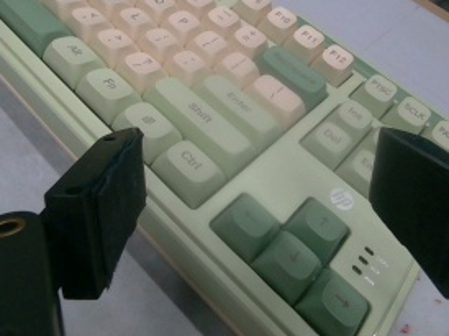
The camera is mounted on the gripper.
[request] Swiping on a touchscreen showing this image from the Ctrl key @ (x=184, y=168) straight over to the space bar, would the swipe go left or right?
[reply] left
[request] Trimming the image upward from its lower edge, which of the space bar or the Ctrl key @ (x=184, y=168) is the first to be trimmed off?
[reply] the Ctrl key
[request] Would a robot be mistaken if it reported that the space bar appears left of the Ctrl key @ (x=184, y=168) in the camera image?
[reply] no
